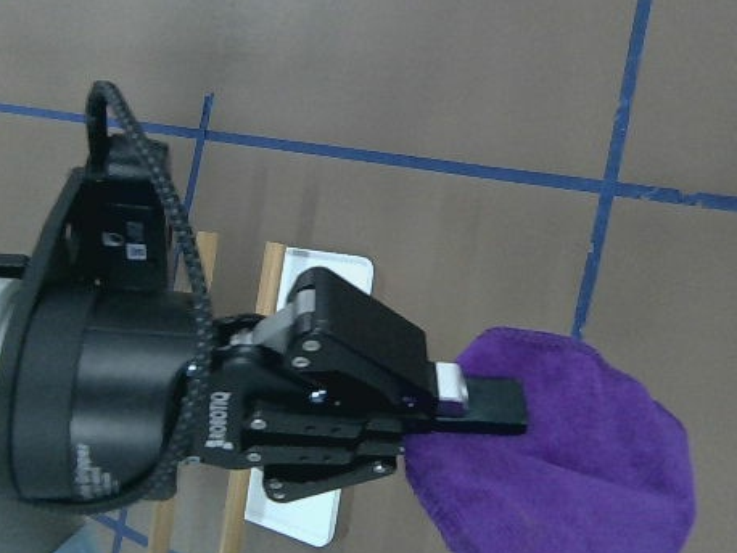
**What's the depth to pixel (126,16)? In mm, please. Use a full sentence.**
The estimated depth of pixel (126,16) from the camera is 809 millimeters.

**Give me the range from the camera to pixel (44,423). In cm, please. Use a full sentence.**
Looking through the camera, pixel (44,423) is about 23.9 centimeters away.

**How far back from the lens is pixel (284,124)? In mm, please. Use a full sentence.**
In this image, the depth of pixel (284,124) is roughly 686 millimeters.

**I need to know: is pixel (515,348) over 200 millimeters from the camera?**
yes

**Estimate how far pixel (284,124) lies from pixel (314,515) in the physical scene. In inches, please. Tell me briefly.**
Straight-line distance, pixel (314,515) to pixel (284,124): 13.7 inches.

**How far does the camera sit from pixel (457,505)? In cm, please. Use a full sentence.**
The z-distance from the camera to pixel (457,505) is 27.8 centimeters.

